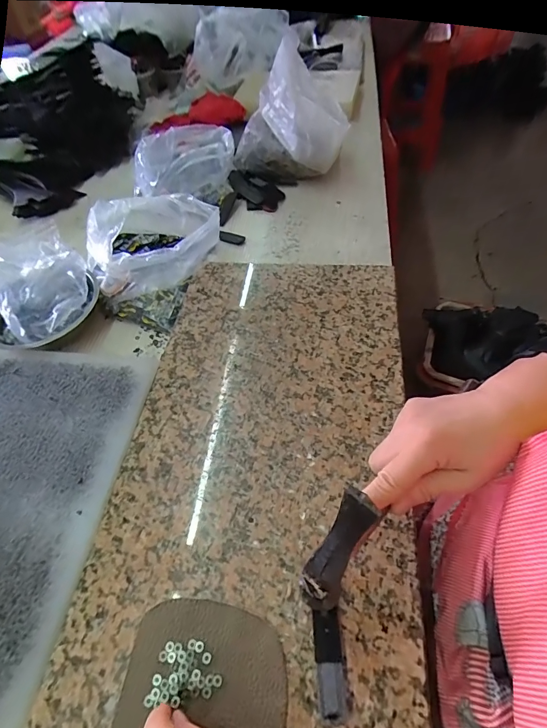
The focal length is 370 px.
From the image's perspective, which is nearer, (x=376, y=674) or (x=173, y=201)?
(x=376, y=674)

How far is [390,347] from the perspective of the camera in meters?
0.46

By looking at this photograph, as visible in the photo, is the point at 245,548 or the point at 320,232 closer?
the point at 245,548

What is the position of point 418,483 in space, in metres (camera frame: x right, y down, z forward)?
(0.105, 0.087, 0.268)

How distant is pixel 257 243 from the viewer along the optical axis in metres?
0.65

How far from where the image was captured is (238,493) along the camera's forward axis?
366mm

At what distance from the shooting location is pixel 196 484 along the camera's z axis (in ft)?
1.23

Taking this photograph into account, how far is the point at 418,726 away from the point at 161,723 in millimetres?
178

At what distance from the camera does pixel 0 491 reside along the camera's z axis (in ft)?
1.25

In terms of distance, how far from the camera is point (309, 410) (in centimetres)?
41.3

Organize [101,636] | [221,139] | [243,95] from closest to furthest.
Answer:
[101,636] → [221,139] → [243,95]

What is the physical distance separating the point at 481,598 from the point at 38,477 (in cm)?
43.3

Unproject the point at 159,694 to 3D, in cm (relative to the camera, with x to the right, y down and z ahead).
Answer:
(-8.6, 25.0, 28.0)

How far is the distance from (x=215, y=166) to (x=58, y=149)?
36.1 centimetres

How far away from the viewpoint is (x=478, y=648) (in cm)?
29.3

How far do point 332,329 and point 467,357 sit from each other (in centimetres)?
96.2

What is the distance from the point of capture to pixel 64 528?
35.4 centimetres

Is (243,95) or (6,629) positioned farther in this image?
(243,95)

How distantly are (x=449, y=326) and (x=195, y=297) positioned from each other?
1.09 m

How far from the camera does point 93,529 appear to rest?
35.6 cm

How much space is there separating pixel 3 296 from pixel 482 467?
21.57 inches

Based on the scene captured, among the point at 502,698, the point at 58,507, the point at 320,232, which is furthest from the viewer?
the point at 320,232

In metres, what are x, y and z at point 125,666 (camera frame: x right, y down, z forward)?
(-0.118, 0.242, 0.295)
